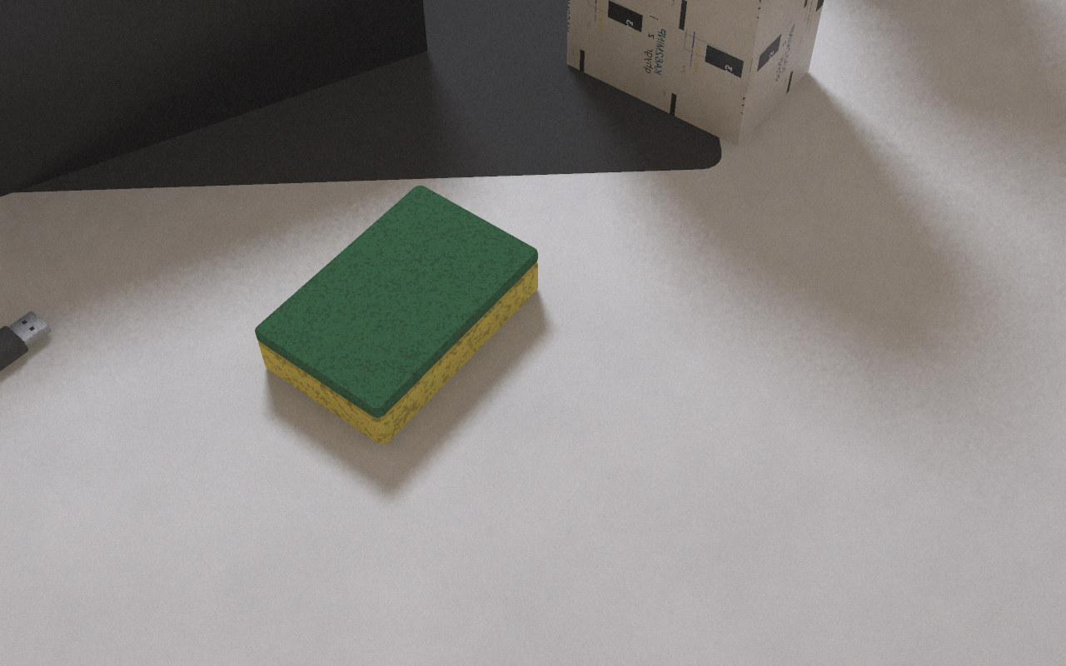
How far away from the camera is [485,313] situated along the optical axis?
0.50m

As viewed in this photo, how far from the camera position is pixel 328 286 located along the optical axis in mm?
499

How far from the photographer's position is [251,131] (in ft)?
1.94

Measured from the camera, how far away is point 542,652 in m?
0.43

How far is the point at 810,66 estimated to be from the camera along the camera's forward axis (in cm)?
61.9

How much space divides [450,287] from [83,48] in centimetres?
19.5

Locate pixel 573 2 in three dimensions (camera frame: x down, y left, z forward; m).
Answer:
(-0.158, -0.019, 0.587)

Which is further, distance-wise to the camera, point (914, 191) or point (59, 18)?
point (914, 191)

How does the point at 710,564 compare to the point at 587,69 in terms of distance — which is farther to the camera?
the point at 587,69

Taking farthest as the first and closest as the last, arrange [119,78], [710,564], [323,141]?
[323,141], [119,78], [710,564]

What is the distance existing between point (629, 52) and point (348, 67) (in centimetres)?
13.9

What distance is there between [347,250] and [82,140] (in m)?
0.15

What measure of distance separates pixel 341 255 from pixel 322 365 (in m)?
0.06

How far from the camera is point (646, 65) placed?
0.58 metres

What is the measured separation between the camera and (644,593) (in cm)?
44.2

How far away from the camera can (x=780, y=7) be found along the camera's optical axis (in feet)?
1.77

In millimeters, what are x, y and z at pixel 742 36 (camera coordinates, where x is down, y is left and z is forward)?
(-129, -91, 536)
